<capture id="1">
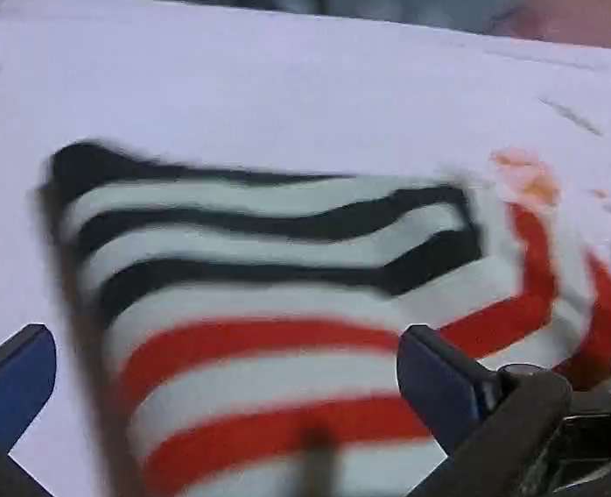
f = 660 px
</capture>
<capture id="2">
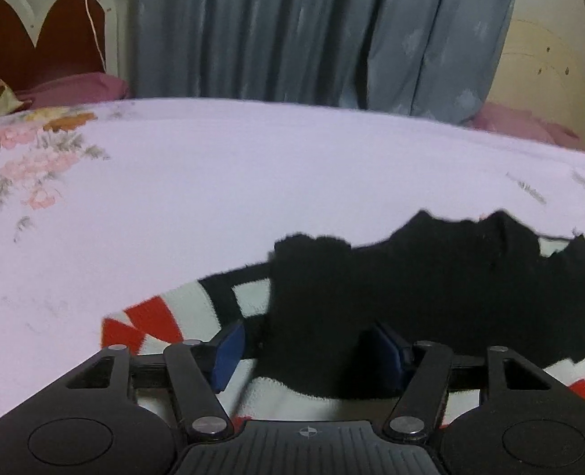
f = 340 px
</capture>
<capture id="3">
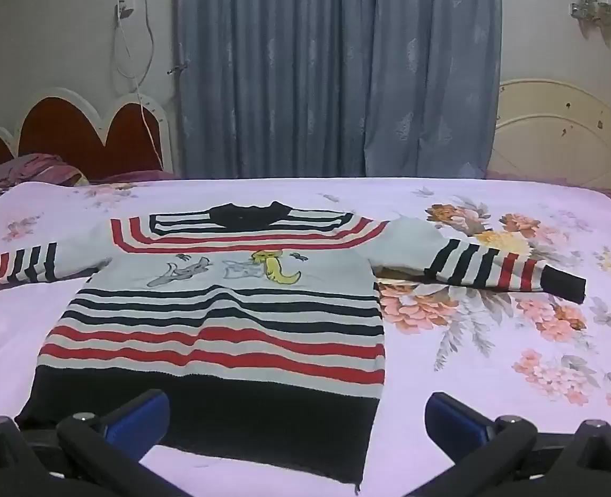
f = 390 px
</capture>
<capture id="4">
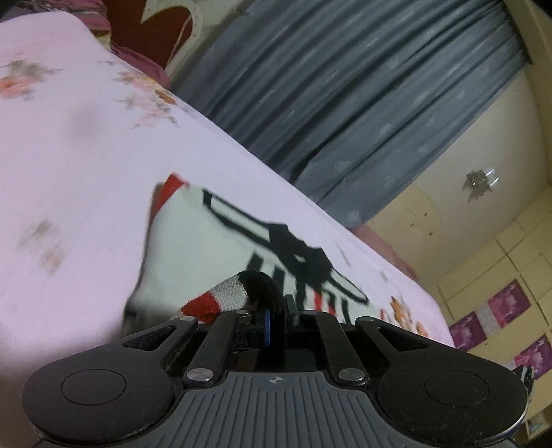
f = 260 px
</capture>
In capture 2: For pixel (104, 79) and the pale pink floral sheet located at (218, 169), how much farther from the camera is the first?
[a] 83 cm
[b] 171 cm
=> [a] 83 cm
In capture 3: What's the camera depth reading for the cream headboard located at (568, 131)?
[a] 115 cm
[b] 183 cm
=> [b] 183 cm
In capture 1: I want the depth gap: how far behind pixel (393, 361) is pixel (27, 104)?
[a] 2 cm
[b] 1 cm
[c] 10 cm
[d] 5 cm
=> [c] 10 cm
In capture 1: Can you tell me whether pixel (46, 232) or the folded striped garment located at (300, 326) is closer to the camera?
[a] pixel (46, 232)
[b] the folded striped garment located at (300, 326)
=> [b] the folded striped garment located at (300, 326)
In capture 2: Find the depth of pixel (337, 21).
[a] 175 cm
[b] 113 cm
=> [b] 113 cm
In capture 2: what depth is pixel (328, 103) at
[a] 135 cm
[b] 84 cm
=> [a] 135 cm
